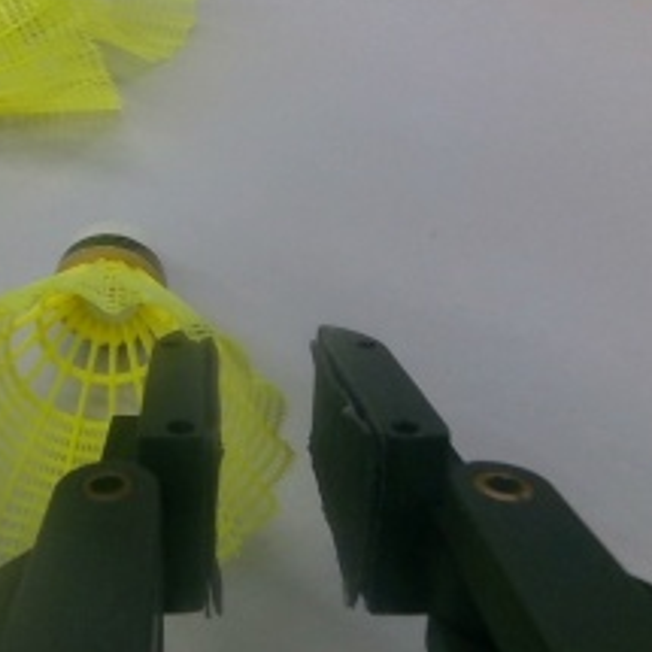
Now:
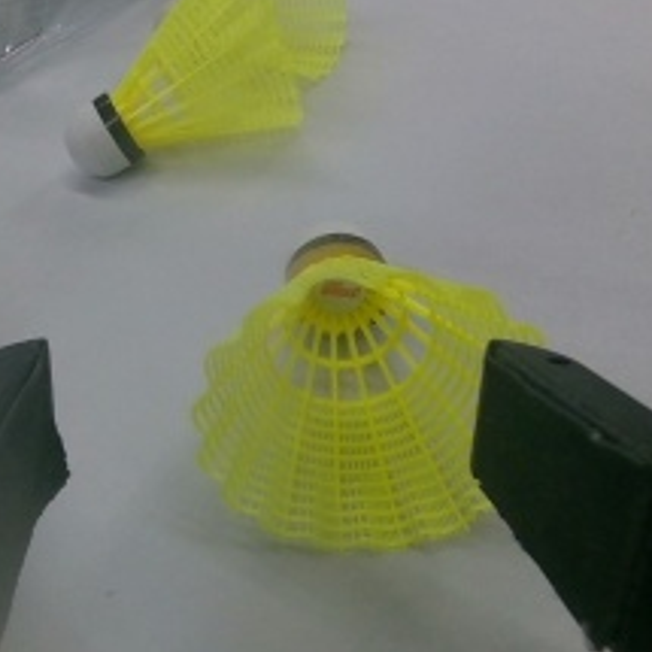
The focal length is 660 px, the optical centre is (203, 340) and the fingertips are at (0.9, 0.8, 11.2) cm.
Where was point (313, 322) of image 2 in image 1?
[75, 327]
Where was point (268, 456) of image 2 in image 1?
out of view
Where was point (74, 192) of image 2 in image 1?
out of view
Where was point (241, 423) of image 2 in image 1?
out of view
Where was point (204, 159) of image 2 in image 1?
[16, 136]
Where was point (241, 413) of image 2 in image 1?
out of view
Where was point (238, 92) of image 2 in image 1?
[45, 67]
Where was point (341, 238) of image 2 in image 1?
[119, 240]
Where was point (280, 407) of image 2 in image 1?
[14, 416]
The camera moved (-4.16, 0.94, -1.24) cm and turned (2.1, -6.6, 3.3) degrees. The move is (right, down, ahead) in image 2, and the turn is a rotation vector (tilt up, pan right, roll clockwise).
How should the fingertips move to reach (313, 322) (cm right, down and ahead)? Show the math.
Same point in image 1: (75, 327)
Lens distortion: small
With the camera's turn undone = (75, 327) rotated by (-2.1, 6.6, -3.3) degrees = (153, 356)
Shift in x = 153 − 313 = -160 px
Pixels from centre = 153 − 203 = -50 px
Depth = (focal length × move right − pixels from centre × move ahead) / shift = (660 × (-4.16) − (-50) × (-1.24)) / (-160) = (-2745.6 − 62) / (-160) = -2807.6 / (-160) = 17.5 cm
Right of the camera = (x − centre x) × depth / focal length = (313 − 203) × 17.5 / 660 = 2.9 cm
Down from the camera = (y − centre y) × depth / focal length = (322 − 340) × 17.5 / 660 = -0.5 cm
From the fingertips = (right, down, depth) − fingertips = (2.9, -0.5, 17.5) − (0.9, 0.8, 11.2) = (2.0, -1.3, 6.3) cm
Between the fingers? no
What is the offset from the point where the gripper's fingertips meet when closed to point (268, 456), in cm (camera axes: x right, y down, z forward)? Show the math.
Same point in image 1: out of view, so can't triangulate
Depth ≈ 14.8 cm
Right of the camera = (x − centre x) × depth / focal length = (268 − 203) × 14.8 / 660 = 1.5 cm
Down from the camera = (y − centre y) × depth / focal length = (456 − 340) × 14.8 / 660 = 2.6 cm
From the fingertips = (right, down, depth) − fingertips = (1.5, 2.6, 14.8) − (0.9, 0.8, 11.2) = (0.6, 1.8, 3.6) cm
Between the fingers? no
